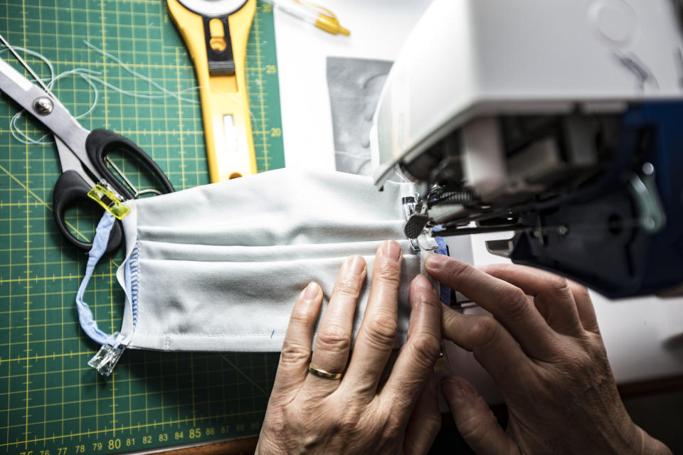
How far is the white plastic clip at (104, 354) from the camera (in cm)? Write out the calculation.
Endpoints: (118, 333), (93, 368)
Physical size ≈ 2.8 cm
Apparent size = sqrt((118 - 93)^2 + (368 - 333)^2) = 43 px
Focal length ≈ 530 px
Distance from the camera = focal length * physical size / apparent size = 530 * 2.8 / 43 = 34.5 cm
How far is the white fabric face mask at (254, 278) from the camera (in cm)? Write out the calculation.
Endpoints: (80, 285), (435, 246)
Physical size ≈ 21.1 cm
Apparent size = sqrt((435 - 80)^2 + (285 - 246)^2) = 357 px
Distance from the camera = focal length * physical size / apparent size = 530 * 21.1 / 357 = 31.3 cm
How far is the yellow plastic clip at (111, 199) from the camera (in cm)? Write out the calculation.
Endpoints: (93, 187), (127, 214)
Physical size ≈ 2.7 cm
Apparent size = sqrt((127 - 93)^2 + (214 - 187)^2) = 43 px
Distance from the camera = focal length * physical size / apparent size = 530 * 2.7 / 43 = 33.3 cm
